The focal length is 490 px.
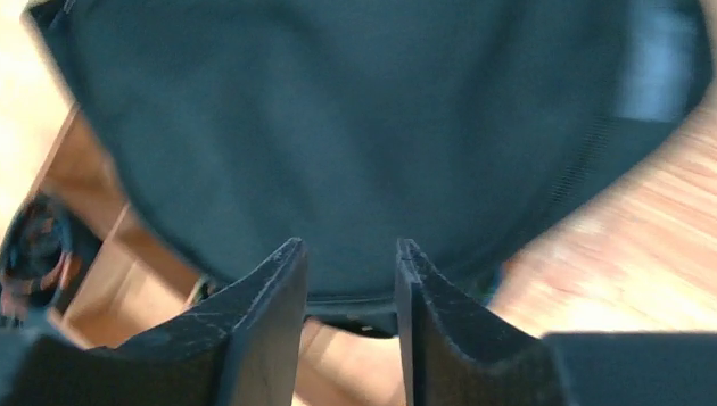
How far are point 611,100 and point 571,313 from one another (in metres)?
0.173

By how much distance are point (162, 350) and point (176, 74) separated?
0.789 ft

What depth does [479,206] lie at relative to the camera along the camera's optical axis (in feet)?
0.771

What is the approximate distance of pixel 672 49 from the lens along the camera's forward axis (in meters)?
0.198

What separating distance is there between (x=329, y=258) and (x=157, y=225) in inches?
4.08

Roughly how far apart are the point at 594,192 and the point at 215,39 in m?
0.213

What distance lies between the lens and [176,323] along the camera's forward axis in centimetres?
8.5

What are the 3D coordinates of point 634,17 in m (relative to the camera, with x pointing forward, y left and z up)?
(0.205, -0.120, 0.080)

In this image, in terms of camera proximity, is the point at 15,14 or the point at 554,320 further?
the point at 15,14

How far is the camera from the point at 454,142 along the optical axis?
0.252m

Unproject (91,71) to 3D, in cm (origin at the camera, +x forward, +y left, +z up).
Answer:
(28.5, 15.6, 7.7)

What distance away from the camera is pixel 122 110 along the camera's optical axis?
283 mm

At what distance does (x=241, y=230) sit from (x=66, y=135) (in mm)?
225

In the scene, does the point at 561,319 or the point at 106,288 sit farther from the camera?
the point at 106,288

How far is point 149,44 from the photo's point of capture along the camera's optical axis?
0.280 m

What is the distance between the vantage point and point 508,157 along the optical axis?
0.751 feet

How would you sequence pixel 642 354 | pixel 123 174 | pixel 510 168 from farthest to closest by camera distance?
pixel 123 174, pixel 510 168, pixel 642 354

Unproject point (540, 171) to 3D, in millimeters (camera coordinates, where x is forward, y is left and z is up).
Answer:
(216, -81, 14)

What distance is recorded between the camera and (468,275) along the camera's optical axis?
0.767 feet

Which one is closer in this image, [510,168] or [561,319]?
[510,168]

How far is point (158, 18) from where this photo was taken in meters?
0.282

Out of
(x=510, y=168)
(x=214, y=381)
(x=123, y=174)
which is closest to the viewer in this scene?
(x=214, y=381)

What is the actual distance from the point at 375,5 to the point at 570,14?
0.102 metres
